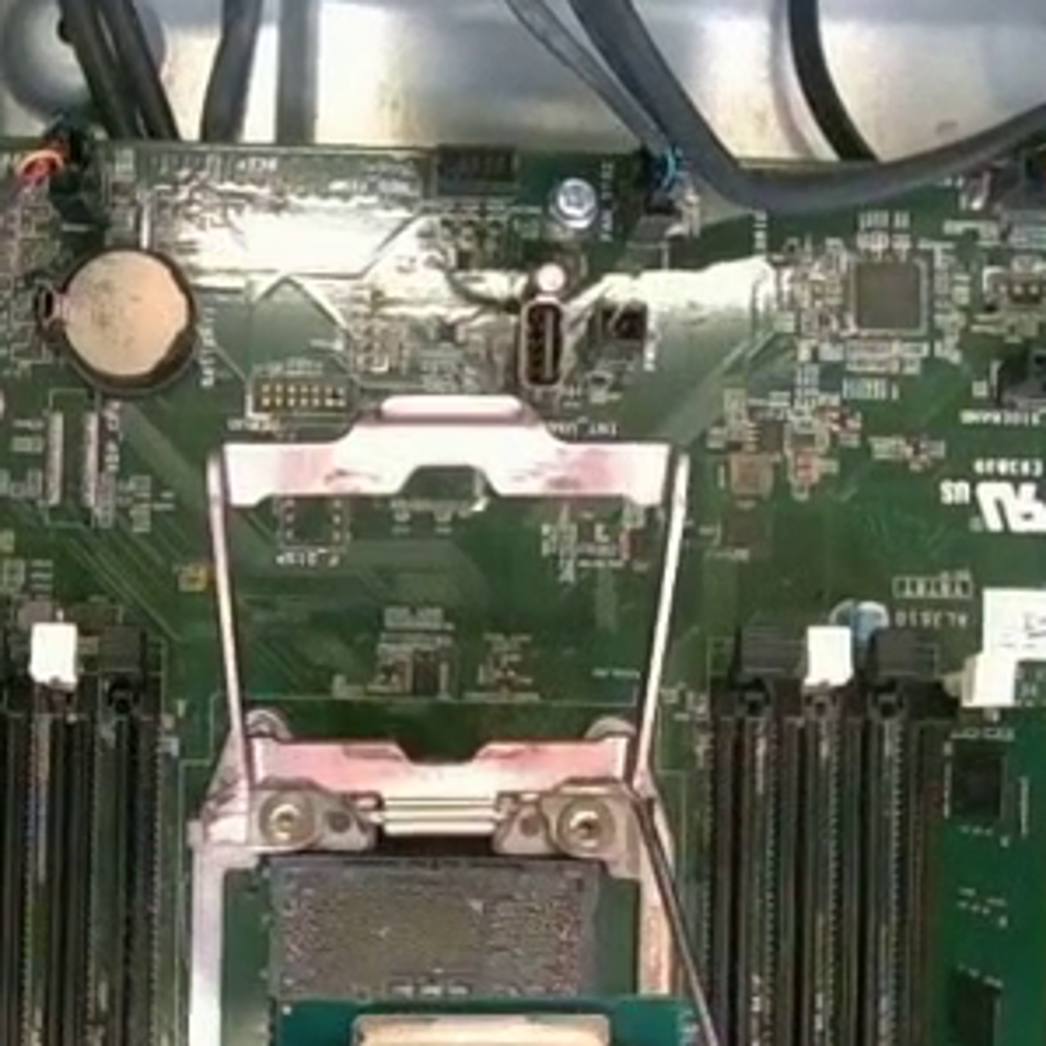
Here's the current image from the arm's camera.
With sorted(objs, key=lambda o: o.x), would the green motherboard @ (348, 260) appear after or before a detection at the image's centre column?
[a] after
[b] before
[b]
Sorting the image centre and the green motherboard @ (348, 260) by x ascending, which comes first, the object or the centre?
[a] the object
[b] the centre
[a]
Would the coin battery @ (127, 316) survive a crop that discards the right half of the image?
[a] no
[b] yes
[b]
